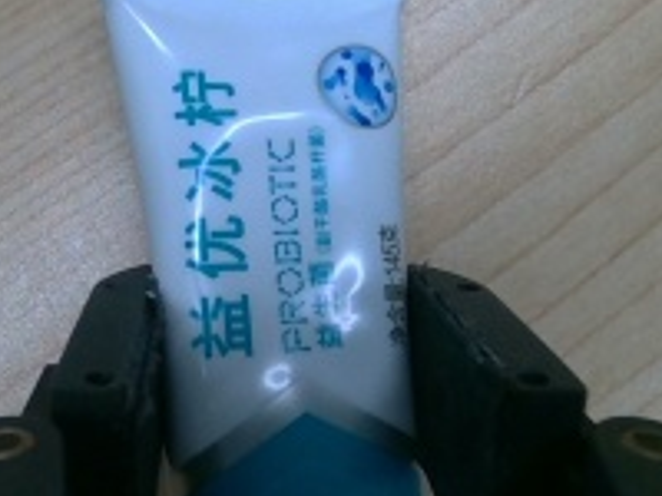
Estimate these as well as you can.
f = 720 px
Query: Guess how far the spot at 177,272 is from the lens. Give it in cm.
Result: 8.3
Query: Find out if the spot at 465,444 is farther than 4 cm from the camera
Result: Yep.
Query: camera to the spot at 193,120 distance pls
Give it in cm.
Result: 8.5
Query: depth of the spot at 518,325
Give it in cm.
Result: 8.2
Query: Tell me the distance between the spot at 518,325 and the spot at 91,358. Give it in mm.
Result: 46
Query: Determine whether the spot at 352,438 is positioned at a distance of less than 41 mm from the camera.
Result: Nope.
